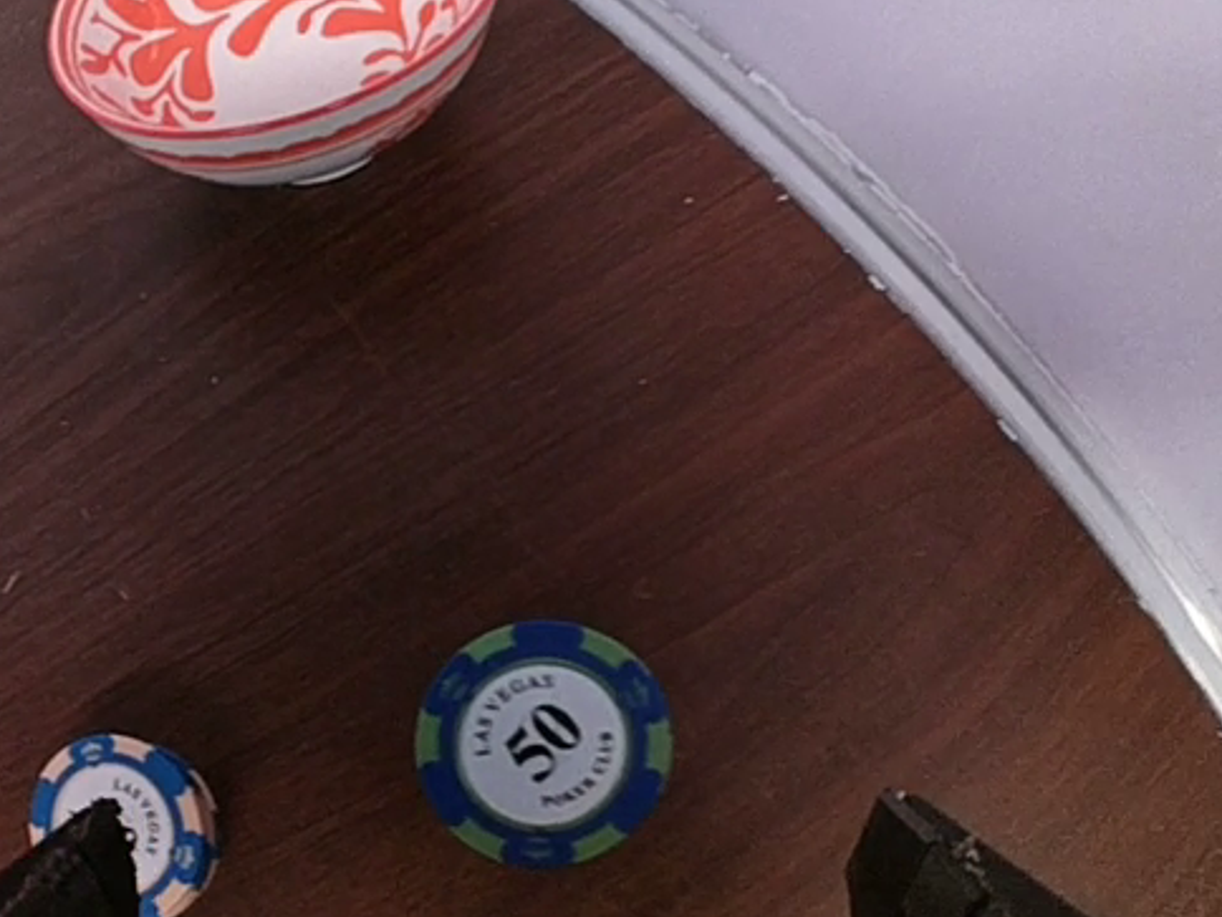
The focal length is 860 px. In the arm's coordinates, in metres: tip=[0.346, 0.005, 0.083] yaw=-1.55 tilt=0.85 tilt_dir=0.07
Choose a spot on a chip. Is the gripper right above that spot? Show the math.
Chip: pixel (541, 728)
Going straight down, the gripper lands at: (515, 849)
Gap right in the image ≈ 0.004 m
Gap up in the image ≈ 0.019 m
Image right, in the arm's axes = (cos(yaw), sin(yaw)) = (cos(-1.55), sin(-1.55)) = (0.021, -1.000)
Image up, in the arm's axes = (-sin(yaw), cos(yaw)) = (1.000, 0.021)
Move = gap right × image right + gap up × image up = 0.004 × (0.021, -1.000) + 0.019 × (1.000, 0.021) = (0.019, -0.004) m
New position = tip + move = (0.346, 0.005) + (0.019, -0.004) = (0.365, 0.001) m
Distance to move = √(0.019² + (-0.004)²) = 0.019 m
Lined up (within 0.02 m)? 0.019 < 0.02, so yes
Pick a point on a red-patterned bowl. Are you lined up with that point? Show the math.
Red-patterned bowl: pixel (278, 16)
Going straight down, the gripper lands at: (515, 849)
Gap right in the image ≈ -0.065 m
Gap up in the image ≈ 0.213 m
Image right, in the arm's axes = (cos(yaw), sin(yaw)) = (cos(-1.55), sin(-1.55)) = (0.021, -1.000)
Image up, in the arm's axes = (-sin(yaw), cos(yaw)) = (1.000, 0.021)
Move = gap right × image right + gap up × image up = -0.065 × (0.021, -1.000) + 0.213 × (1.000, 0.021) = (0.212, 0.069) m
New position = tip + move = (0.346, 0.005) + (0.212, 0.069) = (0.558, 0.074) m
Distance to move = √(0.212² + 0.069²) = 0.223 m
Lined up (within 0.02 m)? 0.223 ≥ 0.02, so no
